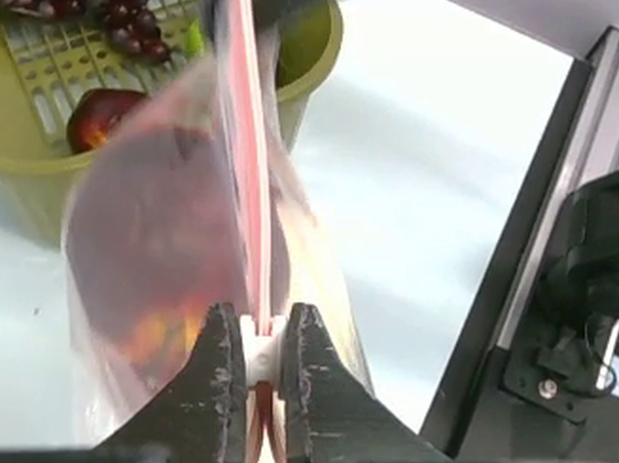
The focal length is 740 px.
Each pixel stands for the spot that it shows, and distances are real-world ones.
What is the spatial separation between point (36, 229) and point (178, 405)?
0.49 m

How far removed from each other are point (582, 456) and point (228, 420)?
53.3cm

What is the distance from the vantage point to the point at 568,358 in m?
0.58

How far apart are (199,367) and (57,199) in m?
0.39

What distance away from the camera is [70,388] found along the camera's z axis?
53.7 centimetres

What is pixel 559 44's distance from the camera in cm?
78.3

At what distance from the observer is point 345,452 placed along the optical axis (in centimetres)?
8.1

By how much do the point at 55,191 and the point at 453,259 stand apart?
1.073 feet

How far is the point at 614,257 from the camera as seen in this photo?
48.8 cm

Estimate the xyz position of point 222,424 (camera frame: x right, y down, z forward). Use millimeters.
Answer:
(-11, 23, 90)

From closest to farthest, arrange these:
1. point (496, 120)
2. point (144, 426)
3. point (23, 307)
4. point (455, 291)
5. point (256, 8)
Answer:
point (144, 426)
point (256, 8)
point (23, 307)
point (455, 291)
point (496, 120)

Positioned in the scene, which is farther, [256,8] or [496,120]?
[496,120]

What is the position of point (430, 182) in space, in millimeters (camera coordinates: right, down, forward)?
(103, -45, 657)

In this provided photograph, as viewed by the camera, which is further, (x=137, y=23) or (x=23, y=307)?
(x=137, y=23)

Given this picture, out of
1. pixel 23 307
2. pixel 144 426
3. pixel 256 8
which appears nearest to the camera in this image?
pixel 144 426

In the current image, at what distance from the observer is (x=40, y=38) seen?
2.101 ft

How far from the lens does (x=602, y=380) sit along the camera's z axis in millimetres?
587

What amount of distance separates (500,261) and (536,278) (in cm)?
3.2

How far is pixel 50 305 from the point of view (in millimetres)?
561

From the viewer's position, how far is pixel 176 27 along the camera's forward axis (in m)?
0.66

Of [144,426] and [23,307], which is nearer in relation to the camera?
[144,426]

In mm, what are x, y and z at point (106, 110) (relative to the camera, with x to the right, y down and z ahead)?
(-148, -89, 539)
